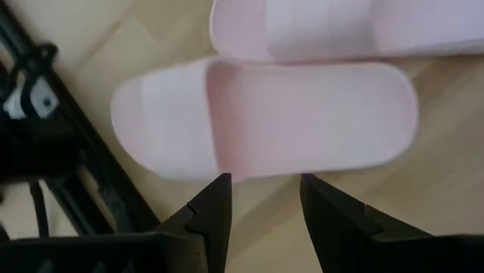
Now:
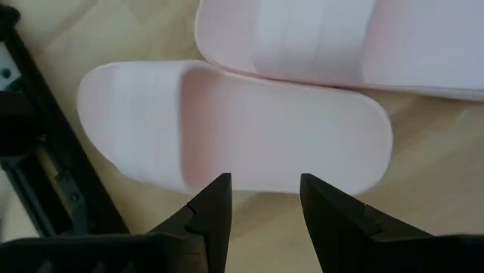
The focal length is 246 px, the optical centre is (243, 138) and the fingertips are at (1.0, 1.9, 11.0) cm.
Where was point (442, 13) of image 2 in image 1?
out of view
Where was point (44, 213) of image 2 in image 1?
[89, 225]
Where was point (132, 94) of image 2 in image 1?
[161, 96]
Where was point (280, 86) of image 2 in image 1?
[299, 68]
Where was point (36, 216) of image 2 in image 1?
[82, 228]
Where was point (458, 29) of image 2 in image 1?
out of view
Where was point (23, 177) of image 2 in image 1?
[68, 195]
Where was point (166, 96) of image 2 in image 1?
[194, 95]
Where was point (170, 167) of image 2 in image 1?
[206, 161]
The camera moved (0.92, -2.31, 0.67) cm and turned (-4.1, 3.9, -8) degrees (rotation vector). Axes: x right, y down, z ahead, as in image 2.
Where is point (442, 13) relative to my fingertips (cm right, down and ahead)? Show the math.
In image 1: out of view, so can't triangulate
Depth by eye ≈ 16.9 cm
Right of the camera ≈ 13.8 cm
Down from the camera ≈ -8.7 cm
From the fingertips = (right, down, depth) - fingertips = (13.8, -8.7, 16.9) - (1.0, 1.9, 11.0) = (12.8, -10.6, 5.9) cm
Would closing now pinch that exact spot? no
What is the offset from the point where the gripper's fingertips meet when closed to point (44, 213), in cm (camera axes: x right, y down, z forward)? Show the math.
In image 1: (89, 225)
Lens distortion: small
With the camera's turn undone = (89, 225) rotated by (4.1, -3.9, 8) degrees = (58, 186)
Parallax in y = 186 - 213 = -27 px
Pixels from centre = 186 - 138 = 48 px
Depth = (focal length * move down - pixels from centre * move ahead) / parallax = (246 * (-2.31) - 48 * 0.67) / (-27) = (-568.26 - 32.16) / (-27) = -600.42 / (-27) = 22.2 cm
Right of the camera ≈ -18.3 cm
Down from the camera ≈ 6.8 cm
From the fingertips = (right, down, depth) - fingertips = (-18.3, 6.8, 22.2) - (1.0, 1.9, 11.0) = (-19.3, 4.9, 11.2) cm
Would closing now pinch that exact spot? no
